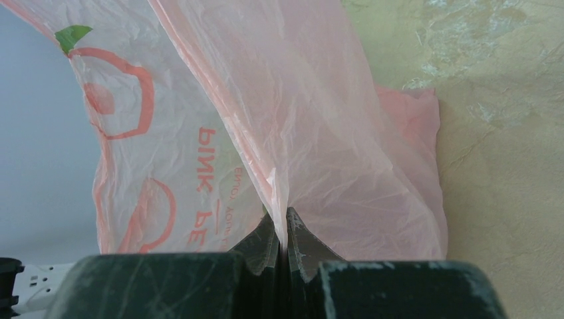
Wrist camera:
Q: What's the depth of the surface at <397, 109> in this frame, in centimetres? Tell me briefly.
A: The surface at <397, 109> has a depth from the camera of 30.3 cm.
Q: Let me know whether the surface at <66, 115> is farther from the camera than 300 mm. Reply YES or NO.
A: YES
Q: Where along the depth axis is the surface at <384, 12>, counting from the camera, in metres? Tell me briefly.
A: The camera sees the surface at <384, 12> at a depth of 0.346 m.
